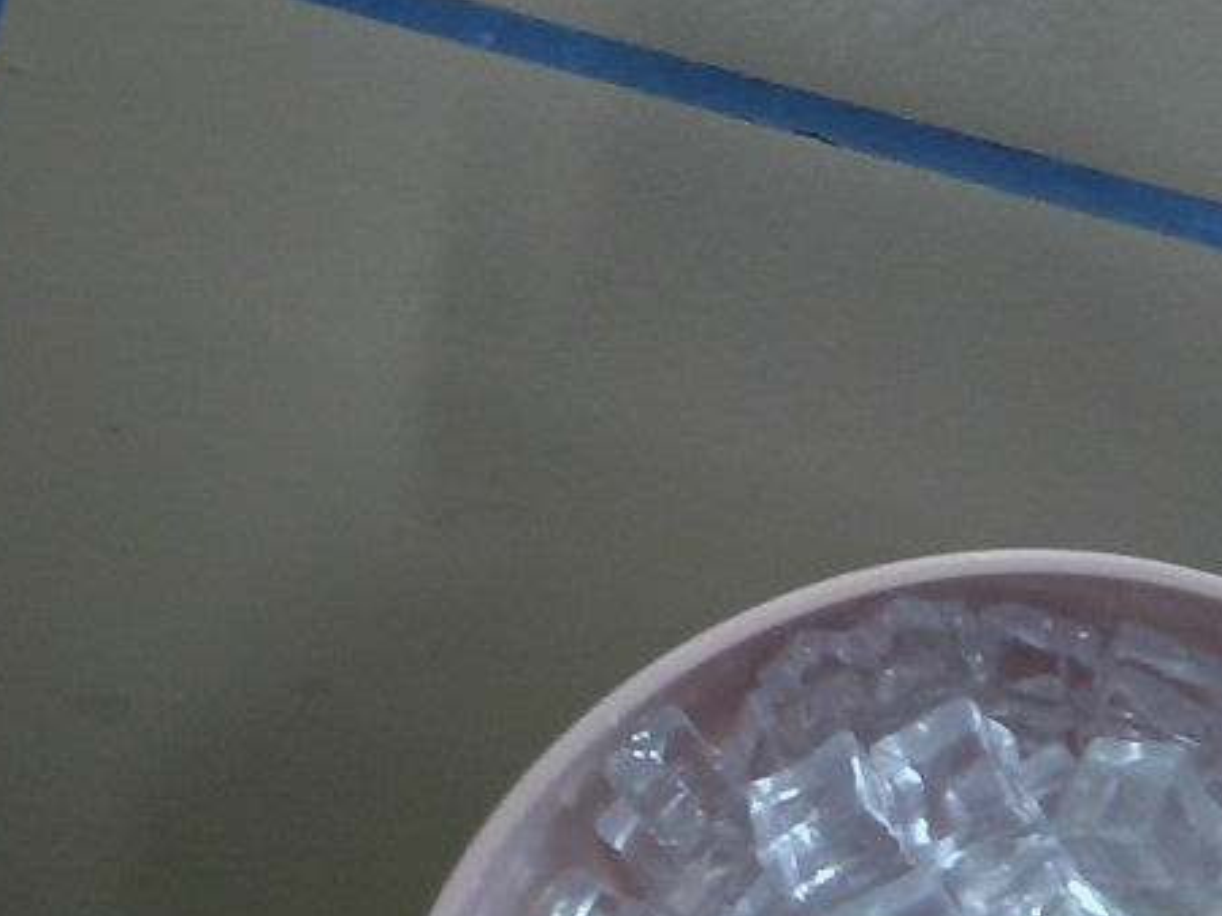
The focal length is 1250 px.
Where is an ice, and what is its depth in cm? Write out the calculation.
Location: (1139, 819)
Endpoints: (1092, 747), (1201, 908)
Size in the image = √((1201 − 1092)² + (908 − 747)²) = 194 px
Physical size ≈ 3.4 cm
Distance from the camera = focal length × physical size / size in the image = 1250 × 3.4 / 194 = 21.9 cm
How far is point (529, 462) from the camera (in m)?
0.285
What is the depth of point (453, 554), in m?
0.285
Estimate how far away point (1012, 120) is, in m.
0.284
